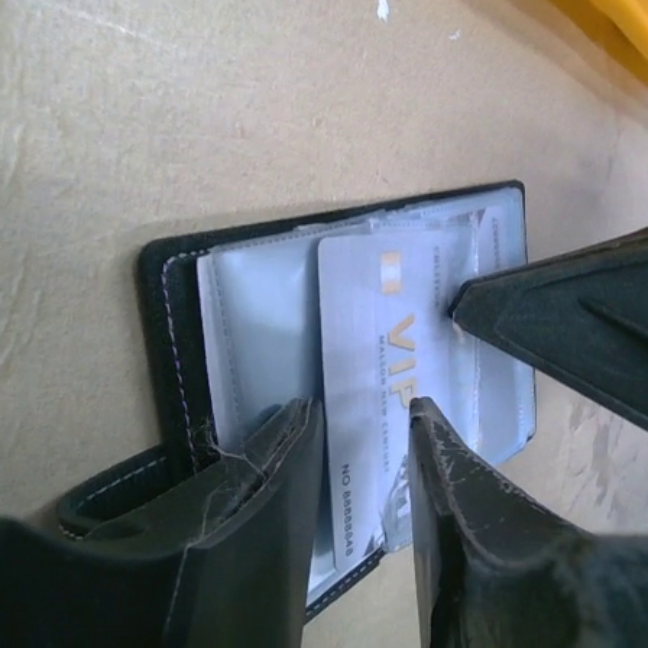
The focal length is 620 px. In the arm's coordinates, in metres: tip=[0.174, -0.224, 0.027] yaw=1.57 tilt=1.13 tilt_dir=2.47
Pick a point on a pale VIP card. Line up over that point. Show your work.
Pale VIP card: at (384, 271)
Where the gripper would land: (304, 401)
Gap right in the image ≈ 0.019 m
Gap up in the image ≈ 0.034 m
Image right, in the arm's axes = (cos(yaw), sin(yaw)) = (cos(1.57), sin(1.57)) = (0.001, 1.000)
Image up, in the arm's axes = (-sin(yaw), cos(yaw)) = (-1.000, 0.001)
Move = gap right × image right + gap up × image up = 0.019 × (0.001, 1.000) + 0.034 × (-1.000, 0.001) = (-0.034, 0.019) m
Goal = tip + move = (0.174, -0.224) + (-0.034, 0.019) = (0.140, -0.205) m
Distance to move = √((-0.034)² + 0.019²) = 0.039 m
Lined up before the move (within 0.02 m)? 0.039 ≥ 0.02, so no
